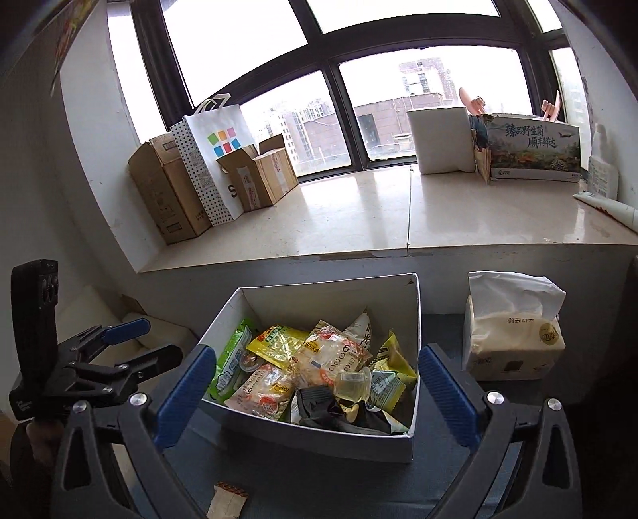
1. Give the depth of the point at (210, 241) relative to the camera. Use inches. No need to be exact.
27 in
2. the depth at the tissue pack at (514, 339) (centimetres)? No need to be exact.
20 cm
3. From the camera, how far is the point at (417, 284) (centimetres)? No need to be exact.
28 cm
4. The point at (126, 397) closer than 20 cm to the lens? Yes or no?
Yes
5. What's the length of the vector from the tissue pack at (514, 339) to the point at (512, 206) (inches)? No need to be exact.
11 in
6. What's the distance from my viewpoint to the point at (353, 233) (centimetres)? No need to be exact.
42 cm
